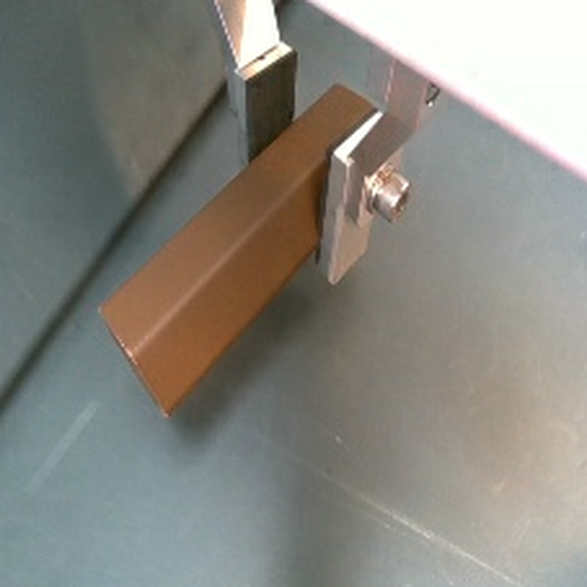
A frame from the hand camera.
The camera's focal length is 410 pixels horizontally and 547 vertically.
Q: Depth-wise, which is further back, the peg at [210, 288] or the spot at [153, 407]?
A: spot at [153, 407]
Q: Depth check: which is nearer the camera, the spot at [275, 213] or the spot at [557, 208]?
A: spot at [275, 213]
Q: From where this photo was taken, how far away is the spot at [458, 280]? (in cm) Leave out the unit.
A: 16.7
Q: Is the spot at [91, 241] more in the foreground than the spot at [226, 197]?
A: No.
Q: At what distance from the camera does the spot at [541, 479] appear? (in cm) Leave out the unit.
A: 13.2
